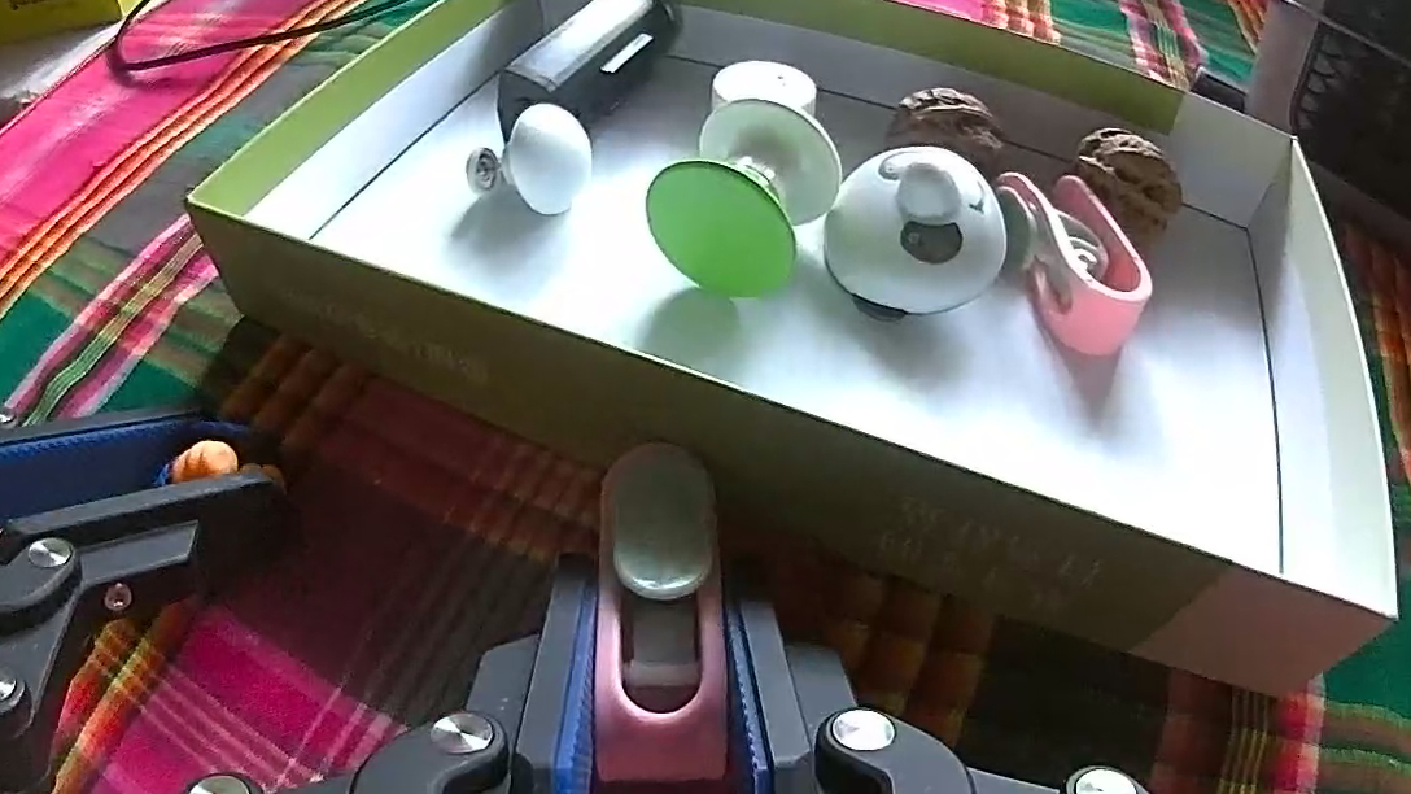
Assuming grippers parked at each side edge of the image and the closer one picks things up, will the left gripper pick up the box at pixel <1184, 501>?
No.
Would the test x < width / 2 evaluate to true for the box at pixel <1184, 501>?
No.
